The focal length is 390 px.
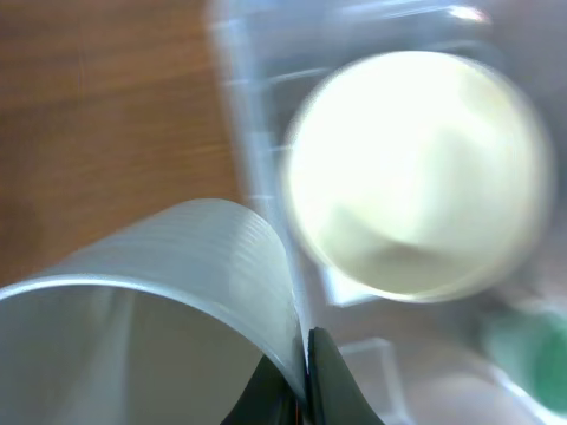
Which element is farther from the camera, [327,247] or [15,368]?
[327,247]

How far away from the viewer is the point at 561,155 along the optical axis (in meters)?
0.382

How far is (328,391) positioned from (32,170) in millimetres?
441

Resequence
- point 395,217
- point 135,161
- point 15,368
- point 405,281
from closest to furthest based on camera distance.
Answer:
point 15,368 < point 405,281 < point 395,217 < point 135,161

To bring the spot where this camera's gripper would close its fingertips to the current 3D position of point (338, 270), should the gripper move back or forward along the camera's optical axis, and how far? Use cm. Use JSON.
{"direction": "forward", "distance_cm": 23.5}

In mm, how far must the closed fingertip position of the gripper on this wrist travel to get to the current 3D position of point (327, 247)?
259

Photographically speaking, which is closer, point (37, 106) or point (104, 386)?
point (104, 386)

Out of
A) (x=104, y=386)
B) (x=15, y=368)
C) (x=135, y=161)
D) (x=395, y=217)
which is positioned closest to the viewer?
(x=15, y=368)

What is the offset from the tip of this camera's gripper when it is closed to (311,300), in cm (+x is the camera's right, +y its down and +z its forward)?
(2.3, 5.3, 28.5)

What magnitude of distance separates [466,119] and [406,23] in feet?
0.451

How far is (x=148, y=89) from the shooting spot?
411mm

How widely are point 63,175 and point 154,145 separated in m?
0.098

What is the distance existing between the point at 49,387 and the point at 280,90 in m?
0.346

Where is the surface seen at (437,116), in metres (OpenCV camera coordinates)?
(0.149, -0.093, 0.361)

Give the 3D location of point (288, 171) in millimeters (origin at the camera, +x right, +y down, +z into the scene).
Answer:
(6, -38, 359)

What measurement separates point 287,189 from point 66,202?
0.741ft

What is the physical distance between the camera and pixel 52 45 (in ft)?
1.382

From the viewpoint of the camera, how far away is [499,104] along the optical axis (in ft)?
1.086

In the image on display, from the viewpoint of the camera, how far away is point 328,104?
0.348 m

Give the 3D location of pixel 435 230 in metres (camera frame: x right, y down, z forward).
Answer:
(0.147, 0.018, 0.363)

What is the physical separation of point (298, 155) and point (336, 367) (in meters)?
0.295

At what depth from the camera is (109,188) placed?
40.2 cm

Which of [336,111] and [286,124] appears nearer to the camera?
[336,111]

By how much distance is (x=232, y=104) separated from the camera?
405 millimetres

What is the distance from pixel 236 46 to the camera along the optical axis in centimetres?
41.1

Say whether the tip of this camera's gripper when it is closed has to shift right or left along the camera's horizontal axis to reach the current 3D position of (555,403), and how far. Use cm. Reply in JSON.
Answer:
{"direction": "right", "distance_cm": 20.0}

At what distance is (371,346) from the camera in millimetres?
372
